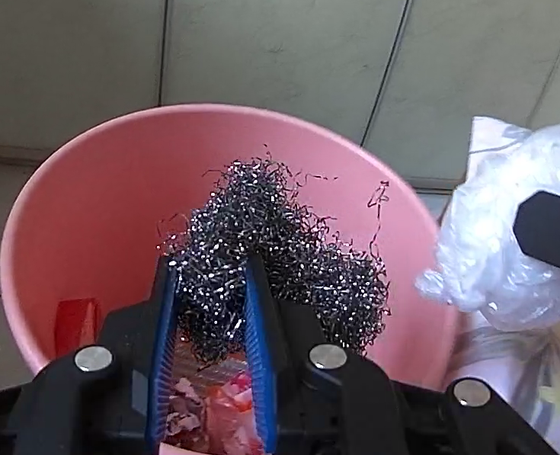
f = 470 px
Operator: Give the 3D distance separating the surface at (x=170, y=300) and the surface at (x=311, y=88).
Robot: 29.7 inches
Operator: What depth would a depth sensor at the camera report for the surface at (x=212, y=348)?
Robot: 5.0 inches
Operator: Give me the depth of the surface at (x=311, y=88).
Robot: 31.8 inches
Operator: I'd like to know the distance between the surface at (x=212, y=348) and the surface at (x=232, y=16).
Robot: 26.3 inches
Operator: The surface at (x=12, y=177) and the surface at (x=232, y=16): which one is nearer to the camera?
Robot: the surface at (x=232, y=16)
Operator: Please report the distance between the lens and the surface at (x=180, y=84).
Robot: 30.1 inches
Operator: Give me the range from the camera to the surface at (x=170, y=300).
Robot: 4.2 inches
